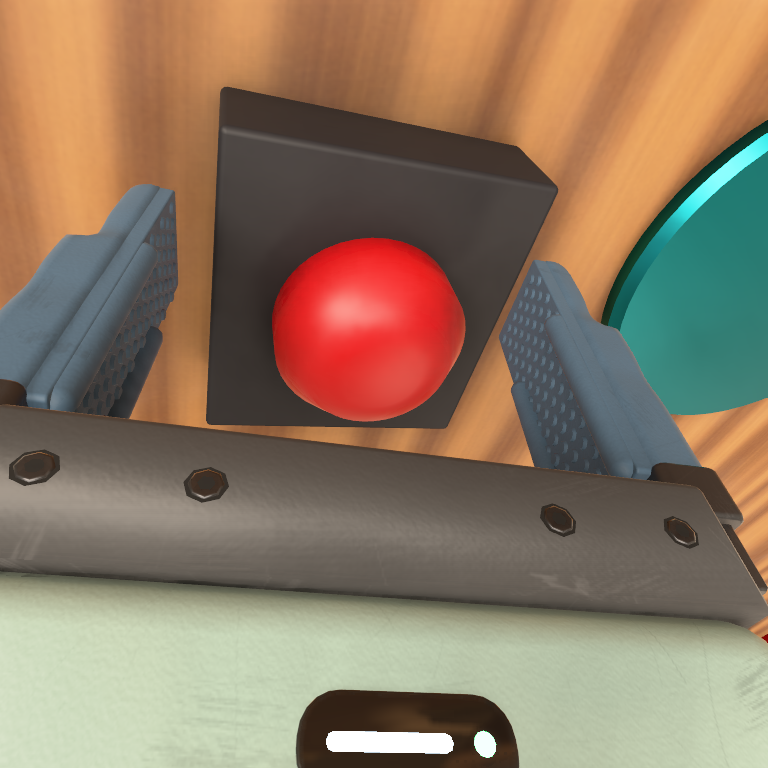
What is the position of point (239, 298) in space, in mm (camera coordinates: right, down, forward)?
(-45, -27, 167)

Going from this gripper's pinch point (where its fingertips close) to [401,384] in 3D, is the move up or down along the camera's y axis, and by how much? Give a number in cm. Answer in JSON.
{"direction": "down", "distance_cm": 3.2}

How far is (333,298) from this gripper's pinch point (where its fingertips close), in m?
0.010

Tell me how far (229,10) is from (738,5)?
15.7cm

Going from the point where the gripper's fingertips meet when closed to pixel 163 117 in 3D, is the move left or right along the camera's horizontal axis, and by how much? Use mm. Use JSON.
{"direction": "left", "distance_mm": 57}

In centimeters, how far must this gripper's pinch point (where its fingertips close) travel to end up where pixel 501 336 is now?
4.8

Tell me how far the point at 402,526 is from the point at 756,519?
0.521 metres

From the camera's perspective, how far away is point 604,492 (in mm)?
74

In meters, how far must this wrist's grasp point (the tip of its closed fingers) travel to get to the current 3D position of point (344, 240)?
0.016

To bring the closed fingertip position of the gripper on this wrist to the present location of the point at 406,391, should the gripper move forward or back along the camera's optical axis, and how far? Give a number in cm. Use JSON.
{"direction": "forward", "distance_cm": 1.9}

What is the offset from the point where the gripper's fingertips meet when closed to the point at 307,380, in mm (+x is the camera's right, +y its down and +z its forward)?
(-15, 30, 11)

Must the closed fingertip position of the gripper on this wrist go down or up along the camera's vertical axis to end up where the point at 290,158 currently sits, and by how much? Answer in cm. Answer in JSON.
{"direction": "up", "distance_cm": 2.8}

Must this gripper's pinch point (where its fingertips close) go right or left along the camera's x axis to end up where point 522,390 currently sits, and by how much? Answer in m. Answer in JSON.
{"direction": "right", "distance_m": 0.044}

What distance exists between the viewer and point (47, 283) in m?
0.095

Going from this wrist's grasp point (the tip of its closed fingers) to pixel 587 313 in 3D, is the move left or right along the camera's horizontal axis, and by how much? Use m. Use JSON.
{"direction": "right", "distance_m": 0.058}

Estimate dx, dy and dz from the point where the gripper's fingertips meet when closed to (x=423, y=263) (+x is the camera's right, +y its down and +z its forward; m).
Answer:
(0.020, -0.004, 0.010)

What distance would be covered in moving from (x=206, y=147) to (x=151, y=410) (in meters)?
0.121

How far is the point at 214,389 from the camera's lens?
191 mm

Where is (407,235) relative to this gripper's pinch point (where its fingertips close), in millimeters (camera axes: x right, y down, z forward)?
(15, -14, 13)

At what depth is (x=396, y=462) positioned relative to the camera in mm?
69
